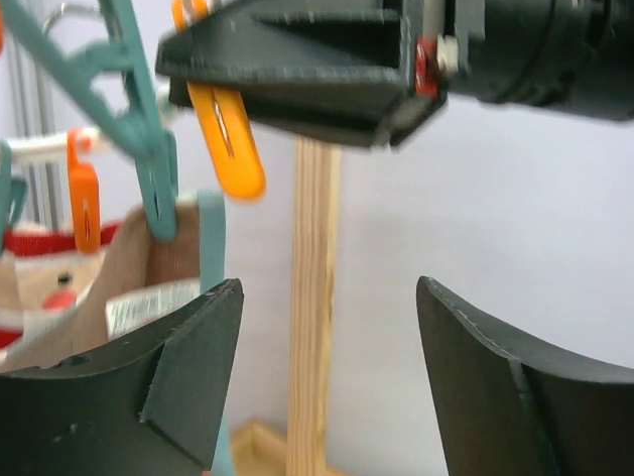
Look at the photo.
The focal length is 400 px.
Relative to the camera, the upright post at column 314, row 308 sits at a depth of 406 millimeters.
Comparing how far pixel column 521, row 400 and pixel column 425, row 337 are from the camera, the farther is pixel column 425, row 337.
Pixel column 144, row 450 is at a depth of 75 millimeters.
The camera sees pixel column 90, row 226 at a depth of 259 millimeters.
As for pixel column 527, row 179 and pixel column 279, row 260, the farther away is pixel column 279, row 260.
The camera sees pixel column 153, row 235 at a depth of 217 millimeters.
